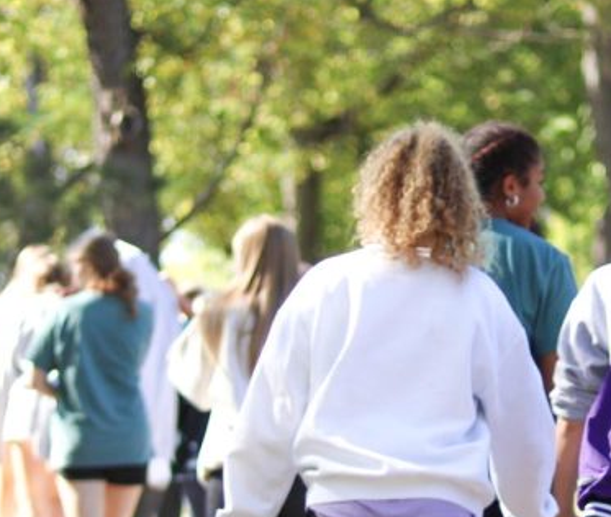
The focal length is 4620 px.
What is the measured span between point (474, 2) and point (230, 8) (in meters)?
9.93

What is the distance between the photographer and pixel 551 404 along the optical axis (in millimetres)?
13011

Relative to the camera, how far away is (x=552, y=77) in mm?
71061

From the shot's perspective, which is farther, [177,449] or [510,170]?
[177,449]

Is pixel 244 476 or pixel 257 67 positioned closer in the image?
pixel 244 476

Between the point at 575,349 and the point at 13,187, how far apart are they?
107 ft

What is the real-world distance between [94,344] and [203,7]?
29.1 meters

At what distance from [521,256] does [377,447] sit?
2714mm

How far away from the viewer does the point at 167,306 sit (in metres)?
23.9

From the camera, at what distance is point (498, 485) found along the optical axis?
36.5 feet

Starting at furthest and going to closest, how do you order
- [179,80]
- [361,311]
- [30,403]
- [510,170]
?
1. [179,80]
2. [30,403]
3. [510,170]
4. [361,311]

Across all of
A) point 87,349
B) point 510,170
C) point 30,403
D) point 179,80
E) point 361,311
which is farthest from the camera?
point 179,80

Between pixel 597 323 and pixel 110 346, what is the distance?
363 inches

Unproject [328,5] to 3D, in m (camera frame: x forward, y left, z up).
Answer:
(55.51, -0.28, 3.03)

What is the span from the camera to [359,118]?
68.1 meters

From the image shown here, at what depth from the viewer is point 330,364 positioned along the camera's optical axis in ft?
35.5

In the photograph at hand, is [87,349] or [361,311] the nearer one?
[361,311]

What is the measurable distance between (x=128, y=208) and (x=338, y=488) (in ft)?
107

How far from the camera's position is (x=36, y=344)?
21.1 metres

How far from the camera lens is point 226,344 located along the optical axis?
56.0ft

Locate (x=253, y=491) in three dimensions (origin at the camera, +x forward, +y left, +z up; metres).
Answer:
(11.05, 0.13, -0.56)

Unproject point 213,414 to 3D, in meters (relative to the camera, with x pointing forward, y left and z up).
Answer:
(17.33, 0.34, -0.59)

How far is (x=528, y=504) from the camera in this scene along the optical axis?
1115cm
